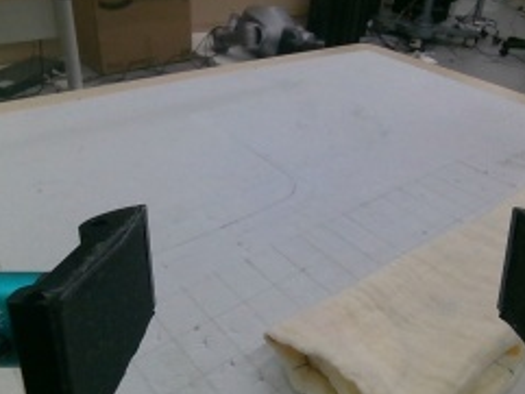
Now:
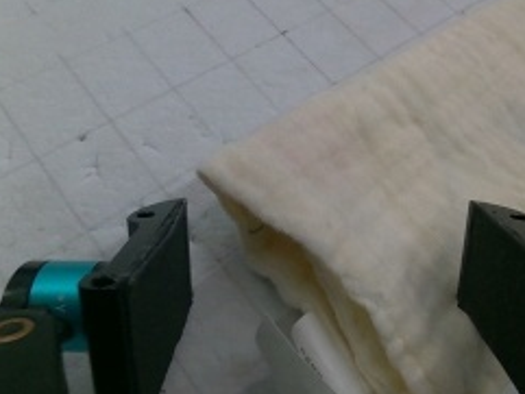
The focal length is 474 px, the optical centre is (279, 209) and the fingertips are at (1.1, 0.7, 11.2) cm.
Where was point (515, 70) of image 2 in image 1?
[433, 279]
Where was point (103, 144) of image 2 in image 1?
[208, 331]
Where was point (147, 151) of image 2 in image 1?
[232, 333]
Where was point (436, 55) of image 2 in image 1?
[388, 274]
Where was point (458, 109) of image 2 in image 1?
[403, 301]
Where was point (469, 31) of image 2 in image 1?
[405, 261]
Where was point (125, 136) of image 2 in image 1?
[220, 326]
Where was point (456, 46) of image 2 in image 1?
[398, 269]
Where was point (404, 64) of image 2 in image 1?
[370, 280]
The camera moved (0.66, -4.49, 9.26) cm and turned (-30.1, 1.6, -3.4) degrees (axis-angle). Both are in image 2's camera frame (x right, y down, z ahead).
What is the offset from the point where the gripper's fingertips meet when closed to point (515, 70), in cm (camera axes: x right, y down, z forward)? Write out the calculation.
Same point in image 1: (433, 279)
Lens distortion: small
Without the rotation = (433, 279) rotated by (30.1, -1.6, 3.4) degrees = (430, 31)
Parallax in x = 430 - 515 = -85 px
Pixels from centre = 430 - 279 = 151 px
Depth = (focal length × move right - pixels from centre × move ahead) / parallax = (474 × 0.66 - 151 × 9.26) / (-85) = (312.84 - 1398.26) / (-85) = -1085.42 / (-85) = 12.8 cm
Right of the camera = (x - centre x) × depth / focal length = (515 - 279) × 12.8 / 474 = 6.4 cm
Down from the camera = (y - centre y) × depth / focal length = (70 - 209) × 12.8 / 474 = -3.8 cm
From the fingertips = (right, down, depth) - fingertips = (6.4, -3.8, 12.8) - (1.1, 0.7, 11.2) = (5.3, -4.5, 1.6) cm
Between the fingers? no
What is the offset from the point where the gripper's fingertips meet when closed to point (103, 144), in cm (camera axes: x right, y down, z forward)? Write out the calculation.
Same point in image 1: (208, 331)
Lens distortion: small
Without the rotation = (208, 331) rotated by (30.1, -1.6, 3.4) degrees = (194, 71)
Parallax in x = 194 - 103 = 91 px
Pixels from centre = 194 - 279 = -85 px
Depth = (focal length × move right - pixels from centre × move ahead) / parallax = (474 × 0.66 - (-85) × 9.26) / 91 = (312.84 - (-787.1)) / 91 = 1099.94 / 91 = 12.1 cm
Right of the camera = (x - centre x) × depth / focal length = (103 - 279) × 12.1 / 474 = -4.5 cm
Down from the camera = (y - centre y) × depth / focal length = (144 - 209) × 12.1 / 474 = -1.7 cm
From the fingertips = (right, down, depth) - fingertips = (-4.5, -1.7, 12.1) - (1.1, 0.7, 11.2) = (-5.6, -2.4, 0.9) cm
Between the fingers? no
